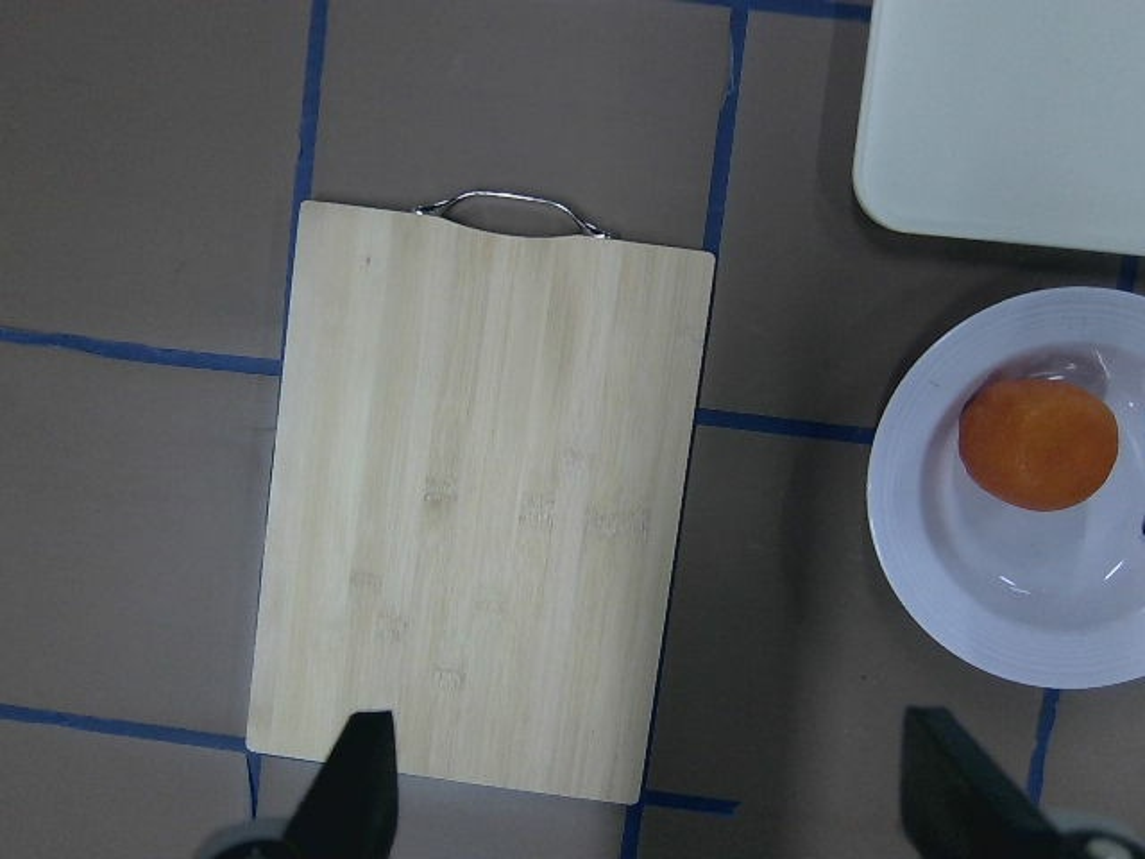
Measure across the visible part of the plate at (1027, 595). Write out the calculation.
Actual size ≈ 21.4 cm
Opposite edges: (1006, 301), (1006, 677)
Apparent size = 677 - 301 = 376 px
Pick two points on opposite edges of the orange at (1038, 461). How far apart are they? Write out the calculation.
Actual size ≈ 7.0 cm
Opposite edges: (1038, 380), (1038, 509)
Apparent size = 509 - 380 = 129 px
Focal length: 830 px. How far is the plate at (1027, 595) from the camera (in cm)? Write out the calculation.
Distance = focal length × actual size / apparent size = 830 × 21.4 / 376 = 47.2 cm
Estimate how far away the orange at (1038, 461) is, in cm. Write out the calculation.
Distance = focal length × actual size / apparent size = 830 × 7.0 / 129 = 45.0 cm
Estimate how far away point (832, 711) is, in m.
0.505
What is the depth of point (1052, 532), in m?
0.489
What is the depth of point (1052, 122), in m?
0.466
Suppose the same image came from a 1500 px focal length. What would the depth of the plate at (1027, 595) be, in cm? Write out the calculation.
Distance = focal length × actual size / apparent size = 1500 × 21.4 / 376 = 85.4 cm
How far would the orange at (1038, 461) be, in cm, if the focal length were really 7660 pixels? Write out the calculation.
Distance = focal length × actual size / apparent size = 7660 × 7.0 / 129 = 415.7 cm
